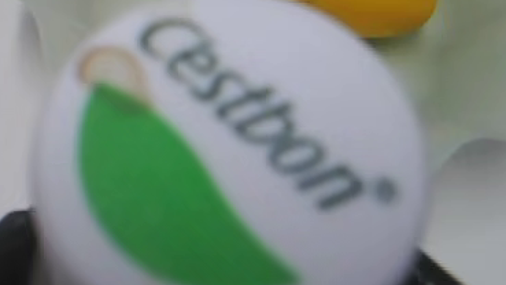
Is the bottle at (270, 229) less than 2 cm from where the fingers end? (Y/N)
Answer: N
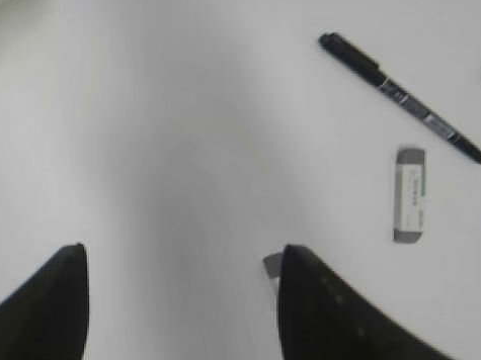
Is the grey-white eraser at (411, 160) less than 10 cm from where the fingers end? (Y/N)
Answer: N
